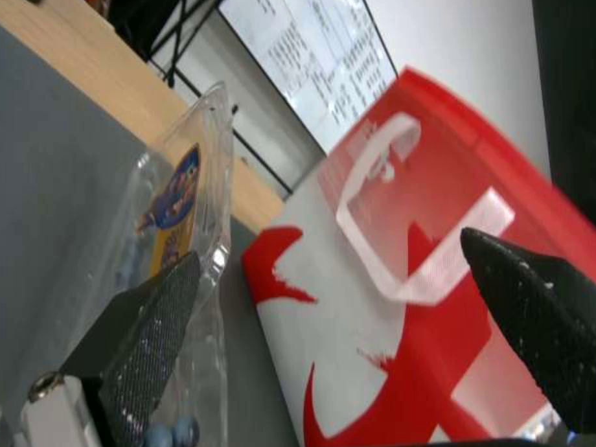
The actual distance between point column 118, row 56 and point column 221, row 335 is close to forty-one centimetres.
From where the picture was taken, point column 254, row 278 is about forty-one centimetres away.
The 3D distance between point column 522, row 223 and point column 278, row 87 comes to two hundred sixty-two centimetres.
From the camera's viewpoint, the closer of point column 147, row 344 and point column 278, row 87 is point column 147, row 344.
